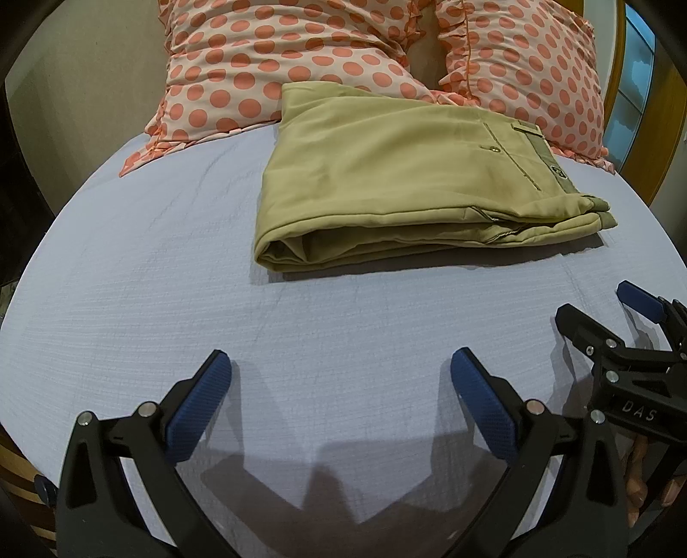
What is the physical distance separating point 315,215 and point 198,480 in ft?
0.449

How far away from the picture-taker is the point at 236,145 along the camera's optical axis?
0.825ft

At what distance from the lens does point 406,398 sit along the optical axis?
103 millimetres

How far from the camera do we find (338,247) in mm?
137

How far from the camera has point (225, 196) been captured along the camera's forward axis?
18.9 centimetres

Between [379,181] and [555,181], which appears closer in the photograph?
[379,181]

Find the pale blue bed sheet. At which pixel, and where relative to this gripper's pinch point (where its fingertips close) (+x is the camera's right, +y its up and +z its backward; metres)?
(172, 301), offset (-0.100, 0.023, -0.001)

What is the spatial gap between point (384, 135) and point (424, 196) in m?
0.094

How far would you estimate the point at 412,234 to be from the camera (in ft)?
0.433

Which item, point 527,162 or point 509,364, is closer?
point 509,364

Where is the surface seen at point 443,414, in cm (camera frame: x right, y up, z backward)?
(4.4, -5.8, -9.8)

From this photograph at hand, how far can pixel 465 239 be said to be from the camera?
0.443 feet

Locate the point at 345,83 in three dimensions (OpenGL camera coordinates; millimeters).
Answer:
(4, 253, -268)

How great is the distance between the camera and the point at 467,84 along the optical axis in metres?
0.303

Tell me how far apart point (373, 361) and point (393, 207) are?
0.075 metres

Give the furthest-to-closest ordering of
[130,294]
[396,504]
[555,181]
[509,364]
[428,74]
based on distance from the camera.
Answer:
1. [428,74]
2. [555,181]
3. [130,294]
4. [509,364]
5. [396,504]

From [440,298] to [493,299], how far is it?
33mm

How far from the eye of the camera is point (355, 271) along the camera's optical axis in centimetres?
14.4
